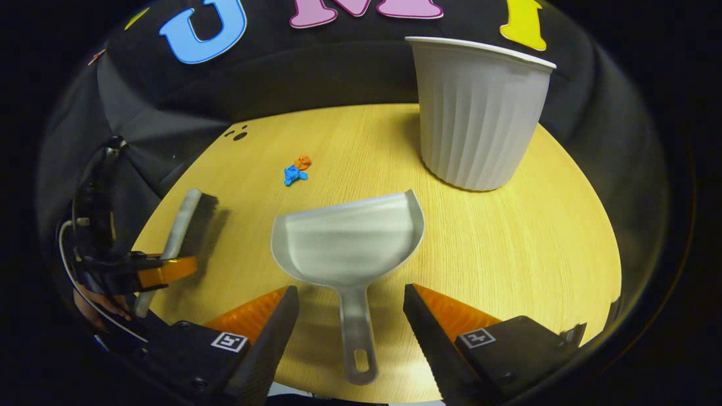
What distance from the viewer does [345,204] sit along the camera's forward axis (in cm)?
30.6

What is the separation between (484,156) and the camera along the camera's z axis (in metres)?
0.24

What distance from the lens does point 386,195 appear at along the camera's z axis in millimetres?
308

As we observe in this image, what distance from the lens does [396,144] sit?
40.7cm

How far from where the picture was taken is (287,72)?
464mm

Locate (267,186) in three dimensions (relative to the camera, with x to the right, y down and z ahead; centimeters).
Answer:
(-17.8, -3.5, 37.2)

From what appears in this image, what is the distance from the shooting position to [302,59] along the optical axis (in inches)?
16.88

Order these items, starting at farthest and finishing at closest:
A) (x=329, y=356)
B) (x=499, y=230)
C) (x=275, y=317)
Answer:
(x=499, y=230) > (x=329, y=356) > (x=275, y=317)

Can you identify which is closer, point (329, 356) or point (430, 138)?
point (329, 356)

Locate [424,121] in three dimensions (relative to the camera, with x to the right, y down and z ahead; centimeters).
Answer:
(9.8, -13.8, 28.8)

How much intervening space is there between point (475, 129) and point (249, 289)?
0.38m

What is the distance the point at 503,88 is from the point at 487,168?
0.13m

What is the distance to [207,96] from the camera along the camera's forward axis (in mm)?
491

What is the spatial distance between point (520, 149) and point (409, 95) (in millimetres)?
403

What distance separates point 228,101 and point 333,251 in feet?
2.21

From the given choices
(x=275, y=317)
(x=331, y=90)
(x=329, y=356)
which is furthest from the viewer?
(x=331, y=90)

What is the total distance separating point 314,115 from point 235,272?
1.691ft

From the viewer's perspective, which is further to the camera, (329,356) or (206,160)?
(206,160)

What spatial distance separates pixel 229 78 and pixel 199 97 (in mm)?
163

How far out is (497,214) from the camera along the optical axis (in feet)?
0.87

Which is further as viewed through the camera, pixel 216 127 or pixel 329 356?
pixel 216 127

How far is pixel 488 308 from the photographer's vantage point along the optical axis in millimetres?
182

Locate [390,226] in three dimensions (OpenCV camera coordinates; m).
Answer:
(0.040, 0.036, 0.275)
